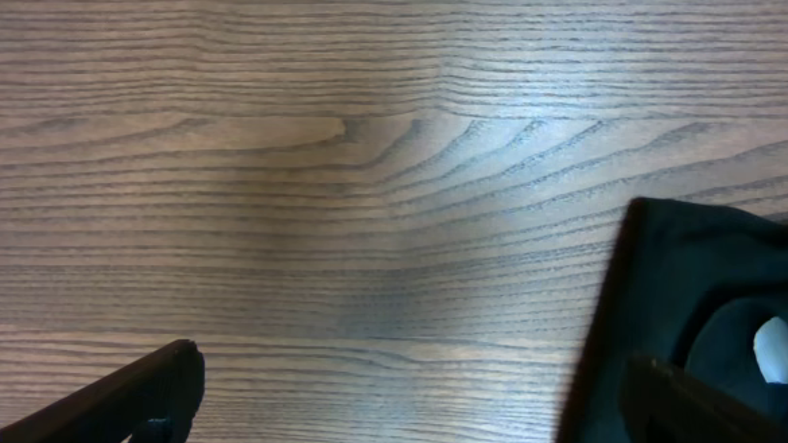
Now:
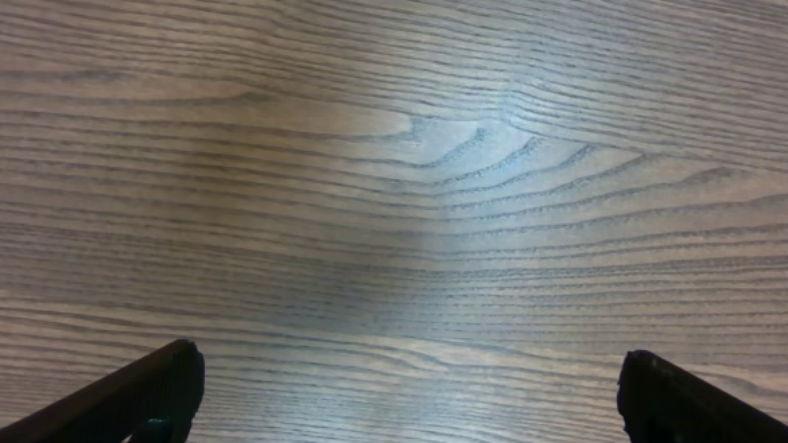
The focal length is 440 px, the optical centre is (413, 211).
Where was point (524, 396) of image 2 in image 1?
[505, 389]
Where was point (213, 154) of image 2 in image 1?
[165, 181]
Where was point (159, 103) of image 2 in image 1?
[111, 141]
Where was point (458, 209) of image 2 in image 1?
[405, 205]
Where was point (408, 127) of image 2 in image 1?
[342, 129]
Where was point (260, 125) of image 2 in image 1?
[202, 149]
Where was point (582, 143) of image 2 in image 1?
[527, 119]
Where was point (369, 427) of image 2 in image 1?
[351, 428]
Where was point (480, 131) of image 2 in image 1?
[415, 122]
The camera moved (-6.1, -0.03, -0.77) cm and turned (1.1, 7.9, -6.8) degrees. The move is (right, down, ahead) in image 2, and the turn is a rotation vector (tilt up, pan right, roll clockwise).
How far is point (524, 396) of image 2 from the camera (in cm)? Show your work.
In image 1: (505, 389)
Lens distortion: small
Corrected for the turn = (505, 389) rotated by (-1.1, -7.9, 6.8) degrees = (422, 402)
Parallax in x = 422 - 524 = -102 px
Pixels from centre = 422 - 413 = 9 px
Depth = (focal length * move right - pixels from centre * move ahead) / parallax = (440 * (-6.1) - 9 * (-0.77)) / (-102) = (-2684 - (-6.93)) / (-102) = -2677.07 / (-102) = 26.2 cm
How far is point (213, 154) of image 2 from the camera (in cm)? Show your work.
In image 1: (165, 181)
Lens distortion: small
Corrected for the turn = (165, 181) rotated by (-1.1, -7.9, 6.8) degrees = (84, 151)
Parallax in x = 84 - 213 = -129 px
Pixels from centre = 84 - 413 = -329 px
Depth = (focal length * move right - pixels from centre * move ahead) / parallax = (440 * (-6.1) - (-329) * (-0.77)) / (-129) = (-2684 - 253.33) / (-129) = -2937.33 / (-129) = 22.8 cm
